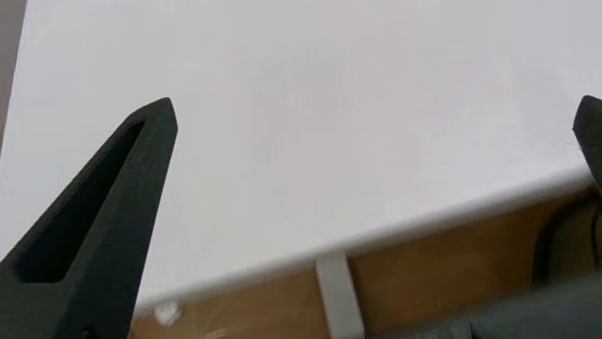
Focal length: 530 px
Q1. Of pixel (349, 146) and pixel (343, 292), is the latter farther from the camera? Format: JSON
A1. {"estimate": true}

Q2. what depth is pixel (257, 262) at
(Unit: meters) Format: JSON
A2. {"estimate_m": 0.327}

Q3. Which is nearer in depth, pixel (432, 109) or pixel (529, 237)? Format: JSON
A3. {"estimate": "pixel (432, 109)"}

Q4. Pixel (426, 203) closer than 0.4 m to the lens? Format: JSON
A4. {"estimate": true}

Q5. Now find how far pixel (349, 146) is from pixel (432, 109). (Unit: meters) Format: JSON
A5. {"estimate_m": 0.059}

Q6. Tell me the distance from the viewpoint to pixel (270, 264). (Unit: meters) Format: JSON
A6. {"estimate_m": 0.325}

